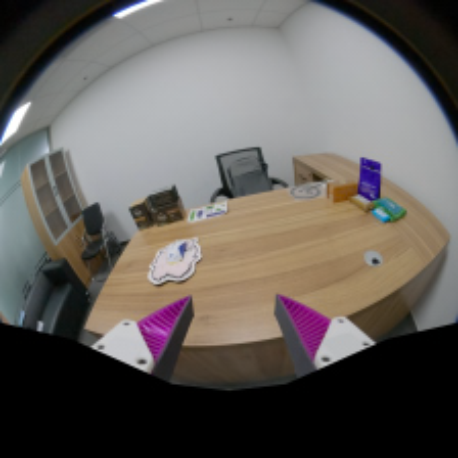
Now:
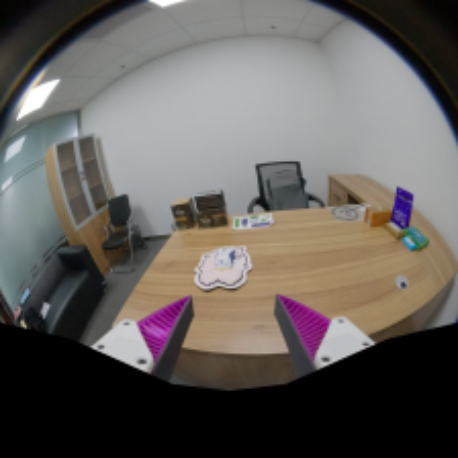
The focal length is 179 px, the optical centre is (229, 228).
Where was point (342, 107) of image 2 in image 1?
[303, 88]
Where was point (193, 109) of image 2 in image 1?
[151, 109]
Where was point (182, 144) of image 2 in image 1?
[144, 145]
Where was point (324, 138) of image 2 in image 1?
[285, 120]
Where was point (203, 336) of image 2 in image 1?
hidden
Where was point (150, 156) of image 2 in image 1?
[115, 161]
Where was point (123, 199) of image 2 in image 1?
[95, 207]
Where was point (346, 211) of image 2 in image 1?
[307, 189]
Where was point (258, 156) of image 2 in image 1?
[219, 147]
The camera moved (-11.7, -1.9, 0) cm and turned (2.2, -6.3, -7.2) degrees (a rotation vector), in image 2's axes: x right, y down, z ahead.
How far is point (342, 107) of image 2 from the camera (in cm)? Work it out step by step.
Same point in image 1: (303, 88)
Lens distortion: too large to triangulate
Estimated depth ≈ 134.6 cm
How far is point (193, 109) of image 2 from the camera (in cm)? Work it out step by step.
Same point in image 1: (151, 109)
Lens distortion: too large to triangulate
Estimated depth ≈ 165.1 cm
